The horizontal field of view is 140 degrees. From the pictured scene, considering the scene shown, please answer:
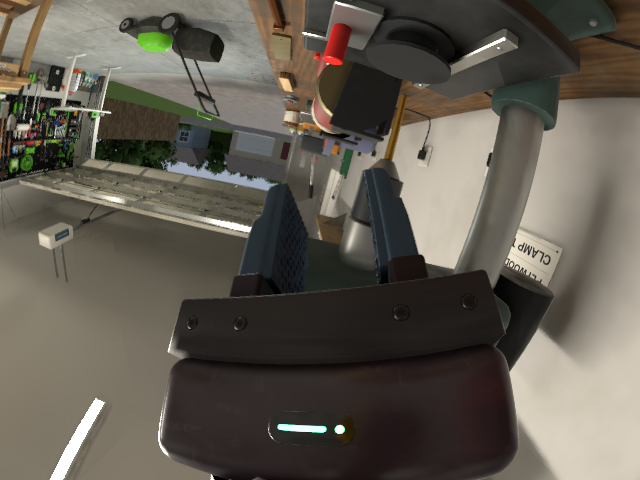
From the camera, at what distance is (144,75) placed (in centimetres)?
403.0

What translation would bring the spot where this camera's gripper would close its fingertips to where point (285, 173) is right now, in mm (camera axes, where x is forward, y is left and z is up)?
(4815, 674, 1269)

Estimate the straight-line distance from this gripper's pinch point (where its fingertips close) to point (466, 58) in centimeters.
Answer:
18.9

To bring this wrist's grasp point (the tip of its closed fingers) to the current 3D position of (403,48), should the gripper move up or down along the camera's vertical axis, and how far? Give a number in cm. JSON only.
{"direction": "up", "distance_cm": 13.6}

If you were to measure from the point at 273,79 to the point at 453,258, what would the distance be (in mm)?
4337

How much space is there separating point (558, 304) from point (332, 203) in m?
3.09

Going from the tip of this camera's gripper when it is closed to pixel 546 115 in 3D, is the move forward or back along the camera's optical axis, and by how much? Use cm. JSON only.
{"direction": "forward", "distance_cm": 5.0}

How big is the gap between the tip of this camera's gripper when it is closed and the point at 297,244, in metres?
0.03

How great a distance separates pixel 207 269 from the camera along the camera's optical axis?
3583 mm

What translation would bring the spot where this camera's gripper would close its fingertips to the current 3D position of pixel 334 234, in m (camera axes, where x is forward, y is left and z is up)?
(1.858, -0.103, 0.024)

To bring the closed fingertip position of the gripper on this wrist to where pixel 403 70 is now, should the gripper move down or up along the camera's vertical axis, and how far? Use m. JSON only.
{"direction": "up", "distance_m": 0.146}

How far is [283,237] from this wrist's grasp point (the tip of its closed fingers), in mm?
37

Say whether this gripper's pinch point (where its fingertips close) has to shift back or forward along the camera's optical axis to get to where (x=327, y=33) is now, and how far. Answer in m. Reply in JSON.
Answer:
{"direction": "forward", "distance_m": 0.071}

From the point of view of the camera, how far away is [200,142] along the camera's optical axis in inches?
1191.32

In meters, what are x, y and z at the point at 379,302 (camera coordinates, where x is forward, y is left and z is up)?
(0.064, -0.015, -0.016)

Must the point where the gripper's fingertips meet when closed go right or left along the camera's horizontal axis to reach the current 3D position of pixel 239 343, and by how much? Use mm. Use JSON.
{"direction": "left", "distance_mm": 28}

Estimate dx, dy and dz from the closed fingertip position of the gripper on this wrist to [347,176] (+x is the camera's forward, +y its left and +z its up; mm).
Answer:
(2399, -264, 608)

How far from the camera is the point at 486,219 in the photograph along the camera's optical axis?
24.0 centimetres

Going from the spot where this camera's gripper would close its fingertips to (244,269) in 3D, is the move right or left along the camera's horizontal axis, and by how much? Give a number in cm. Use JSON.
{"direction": "left", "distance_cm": 3.3}

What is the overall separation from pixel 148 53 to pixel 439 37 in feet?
14.95
